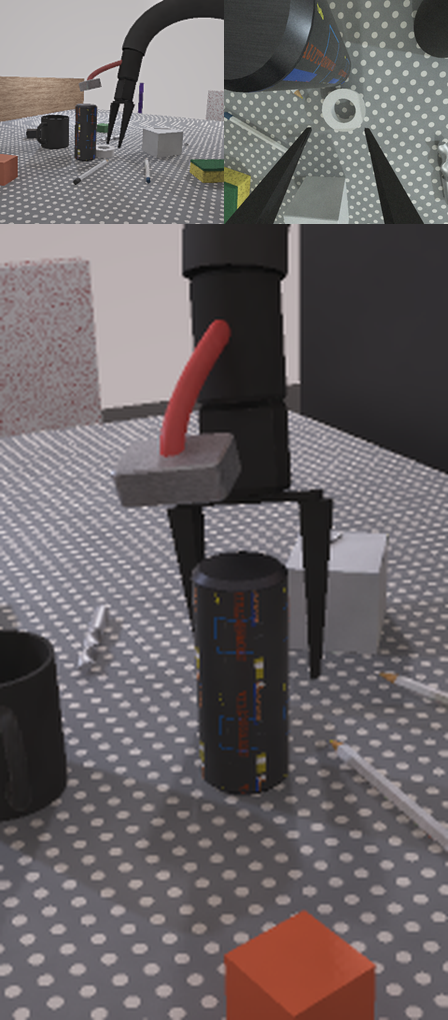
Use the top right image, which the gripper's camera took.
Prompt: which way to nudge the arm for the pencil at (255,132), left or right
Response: left

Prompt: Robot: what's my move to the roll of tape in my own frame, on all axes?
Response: 0.2 centimetres to the right; 0.6 centimetres up; 0.9 centimetres forward

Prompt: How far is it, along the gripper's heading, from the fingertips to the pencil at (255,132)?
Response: 2.7 centimetres

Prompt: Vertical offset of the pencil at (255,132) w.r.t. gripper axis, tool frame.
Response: 2.6 centimetres down

